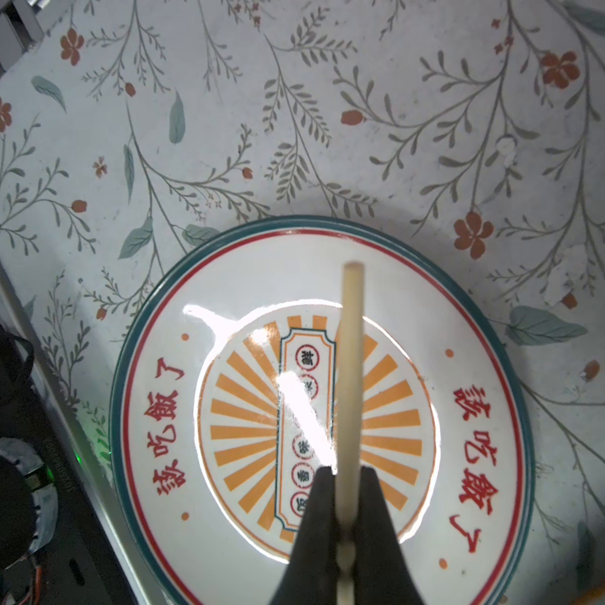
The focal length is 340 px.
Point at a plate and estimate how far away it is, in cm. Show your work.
Location: (224, 431)
Edge pixels: (111, 410), (525, 410)
Span in pixels = 525 - 111 = 414 px
Actual span ~ 19.9 cm
Depth = focal length * actual span / span in pixels = 340 * 19.9 / 414 = 16.3 cm
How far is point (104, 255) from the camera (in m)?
0.20
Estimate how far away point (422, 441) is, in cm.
16.0
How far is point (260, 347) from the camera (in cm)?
17.3
